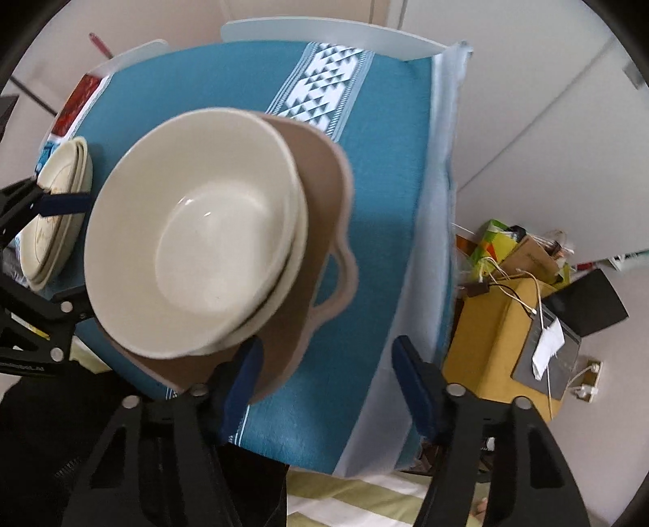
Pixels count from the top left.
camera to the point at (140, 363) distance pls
0.091m

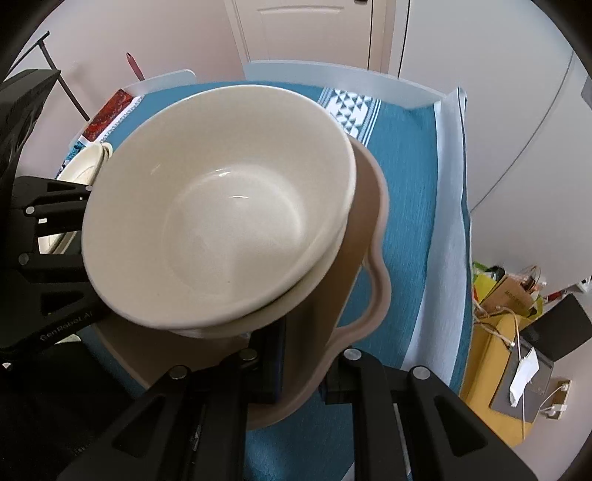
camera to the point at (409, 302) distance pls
0.133m

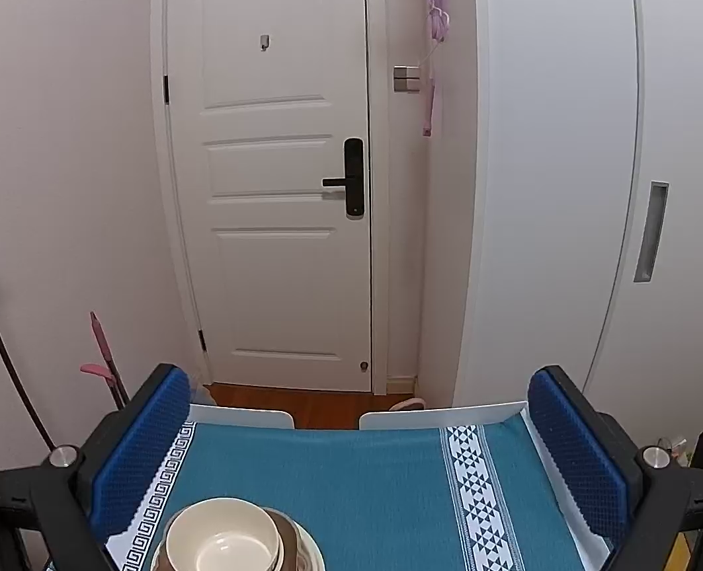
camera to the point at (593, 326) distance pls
0.687m

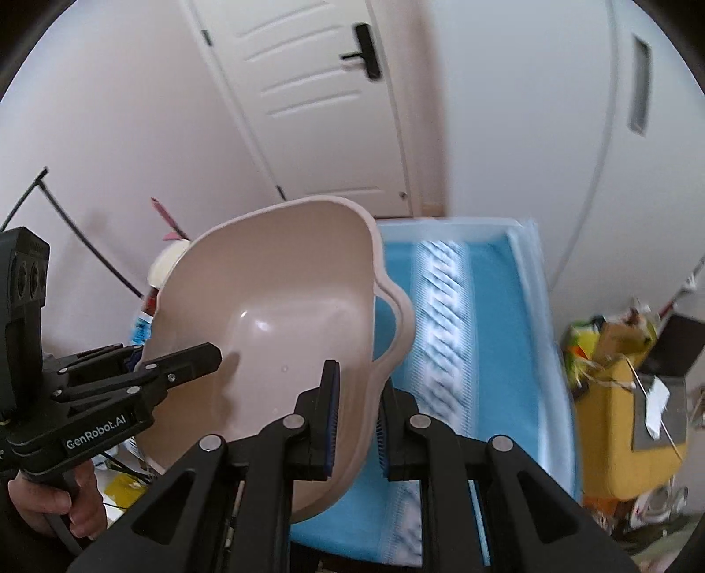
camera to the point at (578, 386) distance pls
0.563m

